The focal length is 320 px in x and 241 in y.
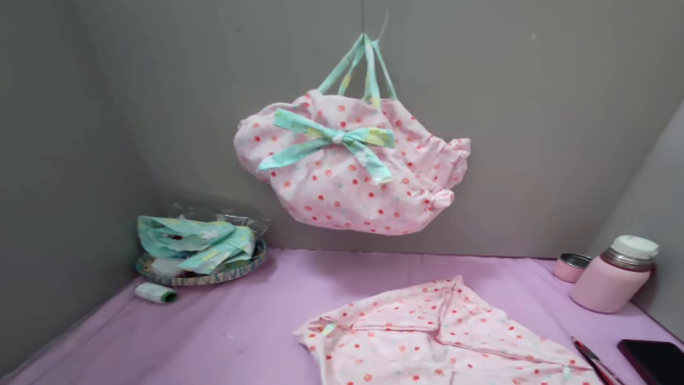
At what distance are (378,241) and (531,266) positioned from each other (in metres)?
0.311

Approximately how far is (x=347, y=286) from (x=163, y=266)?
0.274 metres

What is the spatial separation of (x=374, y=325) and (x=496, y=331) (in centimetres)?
16.1

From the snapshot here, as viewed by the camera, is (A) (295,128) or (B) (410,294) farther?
(B) (410,294)

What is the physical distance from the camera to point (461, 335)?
336 millimetres

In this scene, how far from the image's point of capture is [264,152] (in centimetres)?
44.1

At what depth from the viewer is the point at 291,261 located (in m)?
0.570

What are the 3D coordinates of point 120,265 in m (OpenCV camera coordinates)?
(-0.320, 0.146, 0.513)

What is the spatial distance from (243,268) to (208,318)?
10.4 cm

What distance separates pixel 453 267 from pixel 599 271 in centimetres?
23.5

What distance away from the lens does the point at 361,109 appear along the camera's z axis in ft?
1.272

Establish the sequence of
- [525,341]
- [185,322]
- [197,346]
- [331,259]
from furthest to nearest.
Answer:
[331,259]
[185,322]
[197,346]
[525,341]

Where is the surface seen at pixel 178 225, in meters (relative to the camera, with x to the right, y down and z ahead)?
(-0.229, 0.067, 0.506)

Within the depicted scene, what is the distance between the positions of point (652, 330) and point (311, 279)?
20.73 inches

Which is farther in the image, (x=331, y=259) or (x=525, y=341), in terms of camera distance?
(x=331, y=259)

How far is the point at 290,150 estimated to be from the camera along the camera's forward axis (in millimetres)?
403

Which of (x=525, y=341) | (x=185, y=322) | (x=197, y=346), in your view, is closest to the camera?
(x=525, y=341)

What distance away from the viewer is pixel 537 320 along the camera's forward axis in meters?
0.373

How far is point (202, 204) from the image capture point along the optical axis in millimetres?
597

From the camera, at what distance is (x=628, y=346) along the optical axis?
0.302 m

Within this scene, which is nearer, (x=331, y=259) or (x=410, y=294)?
(x=410, y=294)

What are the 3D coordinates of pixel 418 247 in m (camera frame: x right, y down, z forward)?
(0.149, 0.139, 0.602)

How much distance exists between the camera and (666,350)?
0.947 ft
